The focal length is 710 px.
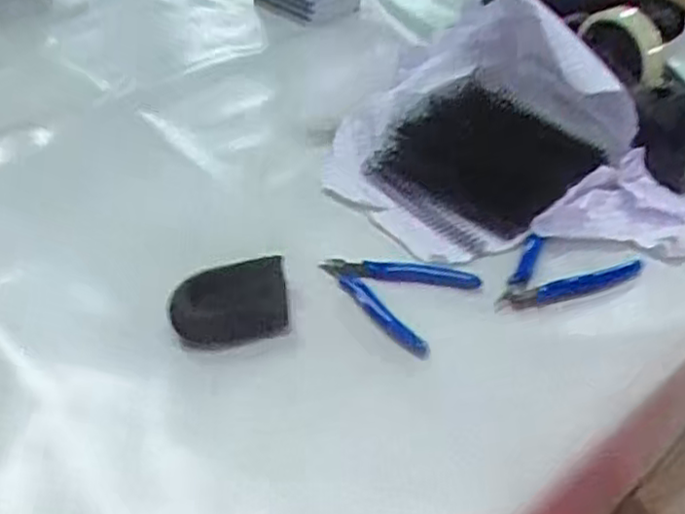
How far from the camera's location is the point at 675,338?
51.4 centimetres

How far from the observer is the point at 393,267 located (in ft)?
1.848

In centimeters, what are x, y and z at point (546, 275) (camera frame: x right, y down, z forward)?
(15.7, 1.4, 54.8)

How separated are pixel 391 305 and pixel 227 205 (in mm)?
241

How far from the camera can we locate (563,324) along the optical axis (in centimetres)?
51.7

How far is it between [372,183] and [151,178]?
0.707ft

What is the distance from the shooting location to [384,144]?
0.692m

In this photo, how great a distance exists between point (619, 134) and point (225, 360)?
0.451 metres

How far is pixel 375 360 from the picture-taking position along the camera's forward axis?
0.501 meters

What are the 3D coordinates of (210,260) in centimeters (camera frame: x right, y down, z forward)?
(-13.0, 0.3, 70.3)

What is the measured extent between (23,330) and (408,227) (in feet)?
1.047

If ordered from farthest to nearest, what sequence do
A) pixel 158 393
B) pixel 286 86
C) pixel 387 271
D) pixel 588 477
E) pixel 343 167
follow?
pixel 286 86 > pixel 343 167 > pixel 387 271 > pixel 158 393 > pixel 588 477

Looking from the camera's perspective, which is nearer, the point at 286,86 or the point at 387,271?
the point at 387,271

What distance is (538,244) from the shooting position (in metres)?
0.568

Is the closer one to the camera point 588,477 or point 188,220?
point 588,477

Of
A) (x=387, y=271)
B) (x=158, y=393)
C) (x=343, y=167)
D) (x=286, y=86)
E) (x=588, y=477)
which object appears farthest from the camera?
(x=286, y=86)

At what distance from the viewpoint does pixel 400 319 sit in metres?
0.527

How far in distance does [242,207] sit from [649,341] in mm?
390

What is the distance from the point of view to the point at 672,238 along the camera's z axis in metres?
0.575

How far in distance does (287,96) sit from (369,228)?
0.971ft

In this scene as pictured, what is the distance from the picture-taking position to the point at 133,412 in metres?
0.480

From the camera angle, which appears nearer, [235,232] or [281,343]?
[281,343]

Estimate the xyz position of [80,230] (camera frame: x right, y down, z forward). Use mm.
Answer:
(-252, -26, 685)
